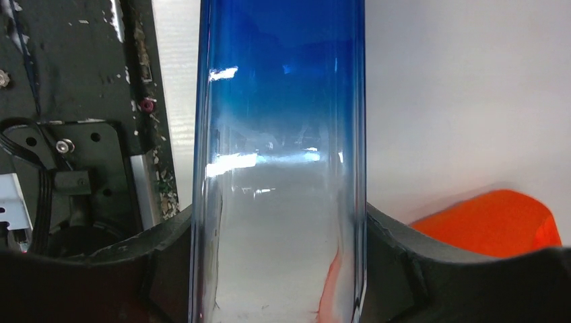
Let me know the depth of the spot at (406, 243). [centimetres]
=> Maybe 7.9 centimetres.
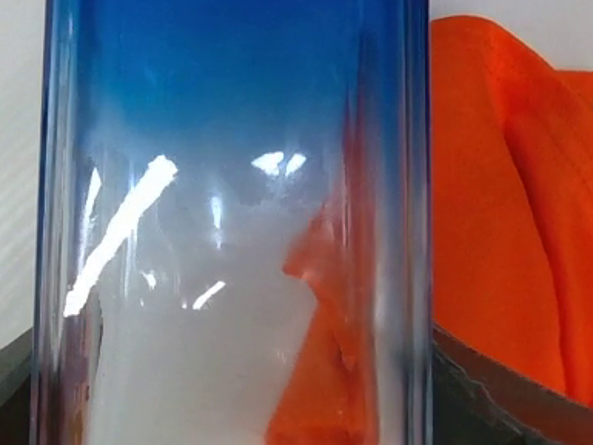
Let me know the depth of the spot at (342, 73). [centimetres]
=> Maybe 10.2 centimetres.
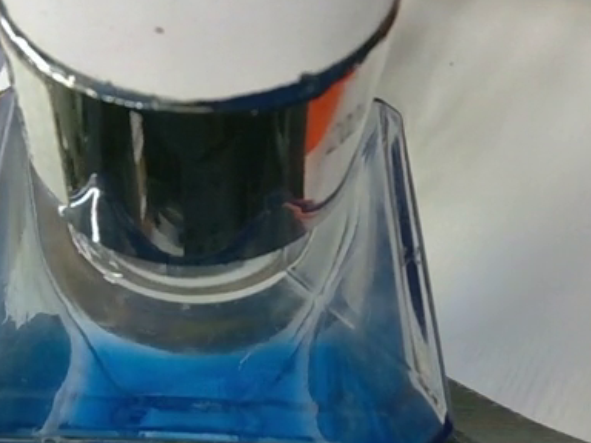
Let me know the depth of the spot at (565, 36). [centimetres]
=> Maybe 37.0 centimetres.
